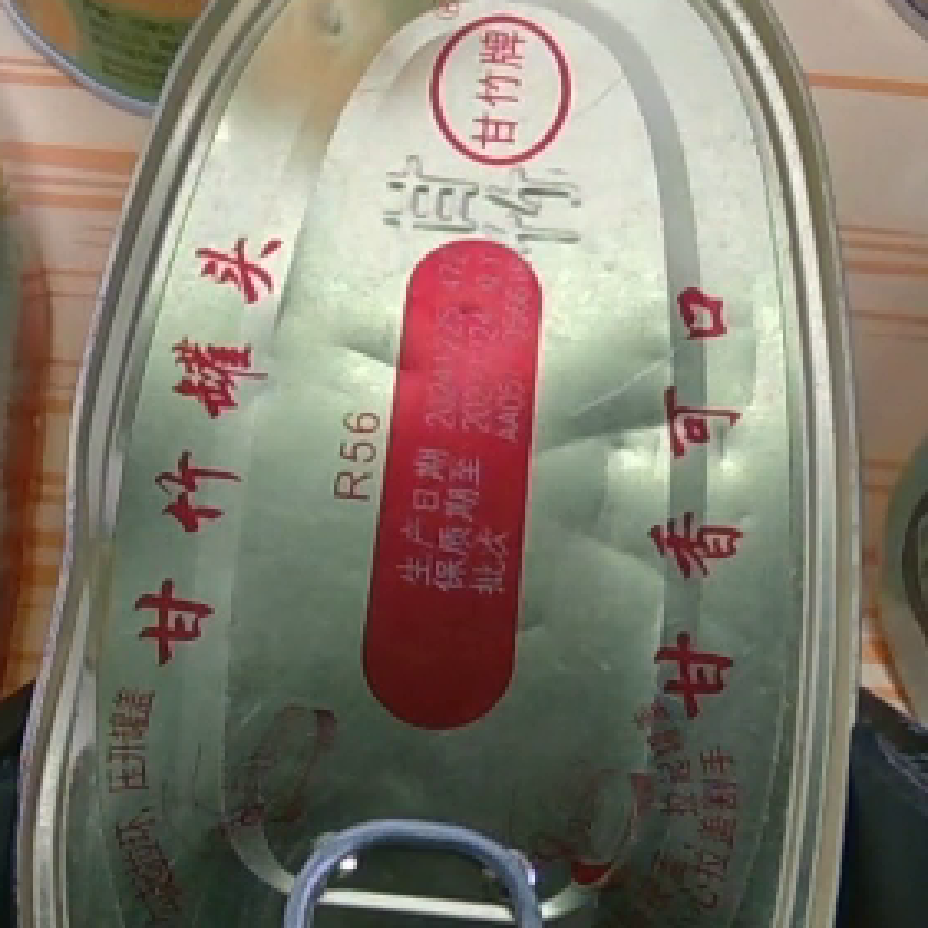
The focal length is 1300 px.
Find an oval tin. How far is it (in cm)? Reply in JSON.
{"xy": [464, 454], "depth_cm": 10.3}
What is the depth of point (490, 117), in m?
0.11
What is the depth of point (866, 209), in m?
0.18
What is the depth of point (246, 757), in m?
0.10
